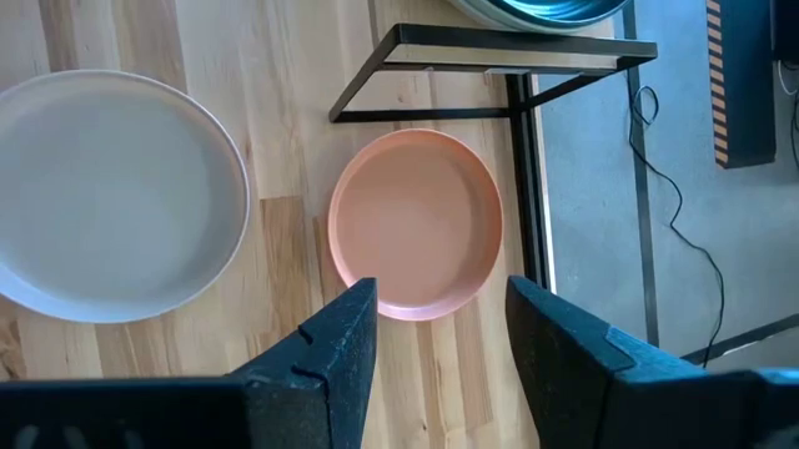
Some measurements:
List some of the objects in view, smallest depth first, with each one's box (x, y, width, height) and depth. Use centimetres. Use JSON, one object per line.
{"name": "black metal rack", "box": [330, 24, 327, 264], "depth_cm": 28.0}
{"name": "white plate", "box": [0, 71, 248, 252], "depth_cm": 31.4}
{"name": "pink plate", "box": [328, 130, 175, 191], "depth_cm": 41.6}
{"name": "black cable", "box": [628, 86, 97, 282], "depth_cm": 176.0}

